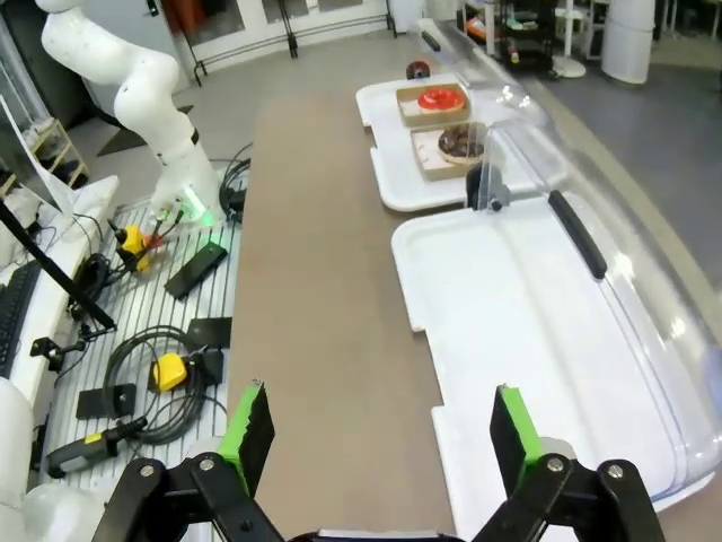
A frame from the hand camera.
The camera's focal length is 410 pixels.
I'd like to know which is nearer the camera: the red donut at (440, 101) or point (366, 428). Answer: point (366, 428)
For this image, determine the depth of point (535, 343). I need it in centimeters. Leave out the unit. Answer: 44.6
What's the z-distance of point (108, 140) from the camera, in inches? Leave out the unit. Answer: 129.6
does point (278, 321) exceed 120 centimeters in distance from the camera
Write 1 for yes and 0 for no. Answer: 0
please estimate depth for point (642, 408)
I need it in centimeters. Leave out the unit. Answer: 36.5
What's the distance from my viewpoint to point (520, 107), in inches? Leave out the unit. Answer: 19.3
